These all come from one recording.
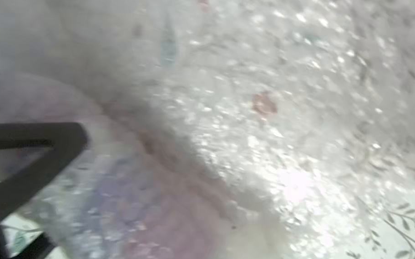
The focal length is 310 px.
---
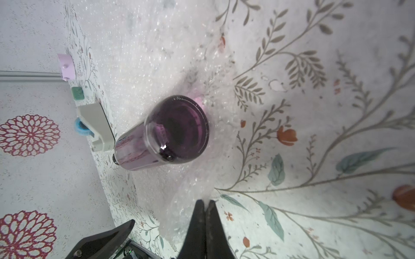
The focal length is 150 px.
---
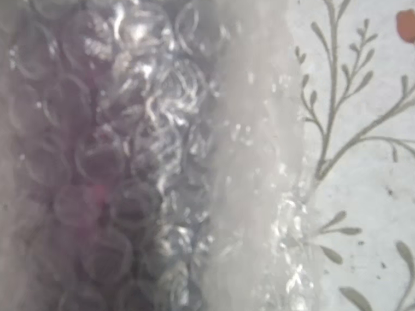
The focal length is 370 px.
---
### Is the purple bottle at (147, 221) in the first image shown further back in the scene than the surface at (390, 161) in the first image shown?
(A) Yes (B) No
A

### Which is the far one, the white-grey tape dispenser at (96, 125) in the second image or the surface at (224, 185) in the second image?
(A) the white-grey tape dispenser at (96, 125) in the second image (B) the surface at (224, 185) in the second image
A

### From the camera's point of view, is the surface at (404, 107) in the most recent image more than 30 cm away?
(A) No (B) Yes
A

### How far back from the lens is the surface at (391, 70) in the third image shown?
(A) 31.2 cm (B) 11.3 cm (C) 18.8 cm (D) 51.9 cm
B

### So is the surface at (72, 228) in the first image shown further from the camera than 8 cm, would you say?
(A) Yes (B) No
A

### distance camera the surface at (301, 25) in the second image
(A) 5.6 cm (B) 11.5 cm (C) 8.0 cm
C

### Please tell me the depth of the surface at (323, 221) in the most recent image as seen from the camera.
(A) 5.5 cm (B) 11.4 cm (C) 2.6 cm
B

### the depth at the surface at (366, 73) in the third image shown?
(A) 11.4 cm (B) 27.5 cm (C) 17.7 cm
A

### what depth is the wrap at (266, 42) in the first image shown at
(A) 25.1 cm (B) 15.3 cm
B

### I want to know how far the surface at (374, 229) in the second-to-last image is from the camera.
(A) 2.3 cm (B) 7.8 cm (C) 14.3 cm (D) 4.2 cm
B

